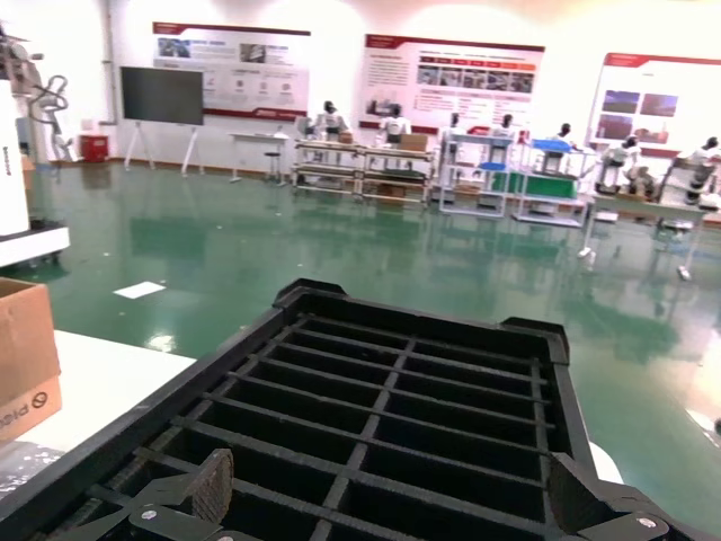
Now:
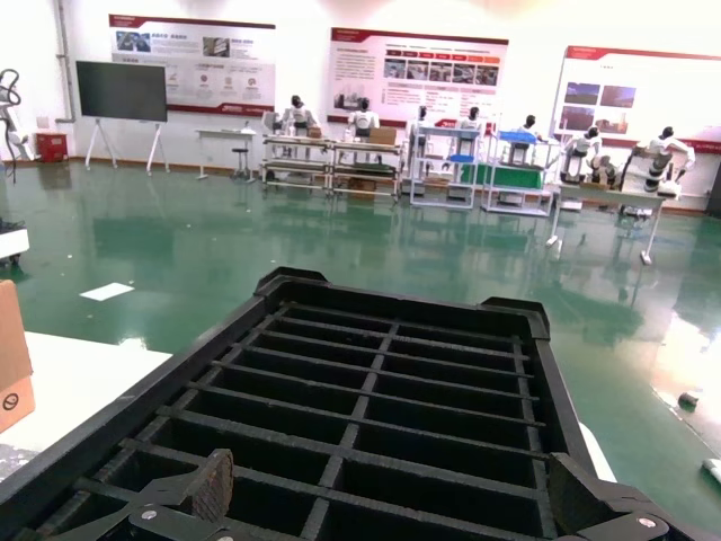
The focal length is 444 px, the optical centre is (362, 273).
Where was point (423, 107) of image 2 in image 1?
[455, 114]
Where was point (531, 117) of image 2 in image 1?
[566, 126]
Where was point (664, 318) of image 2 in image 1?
[702, 337]
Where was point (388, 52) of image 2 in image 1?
[421, 59]
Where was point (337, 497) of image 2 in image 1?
[340, 520]
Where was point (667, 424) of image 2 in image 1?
[702, 450]
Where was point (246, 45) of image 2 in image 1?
[281, 51]
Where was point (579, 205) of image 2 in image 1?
[614, 216]
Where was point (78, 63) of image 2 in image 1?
[122, 69]
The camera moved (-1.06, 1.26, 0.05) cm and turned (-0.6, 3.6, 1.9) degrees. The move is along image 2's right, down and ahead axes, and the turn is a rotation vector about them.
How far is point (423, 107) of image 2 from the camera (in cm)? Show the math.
In image 1: (455, 114)
Lens distortion: small
Without the rotation = (455, 114) rotated by (0.6, -3.6, -1.9) degrees = (421, 108)
Parallax in x = 421 - 423 = -2 px, too small to triangulate
Depth ~ 599.2 cm
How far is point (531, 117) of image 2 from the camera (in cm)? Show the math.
In image 1: (566, 126)
Lens distortion: small
Without the rotation = (566, 126) rotated by (0.6, -3.6, -1.9) degrees = (529, 119)
Parallax in x = 529 - 531 = -2 px, too small to triangulate
Depth ~ 574.6 cm
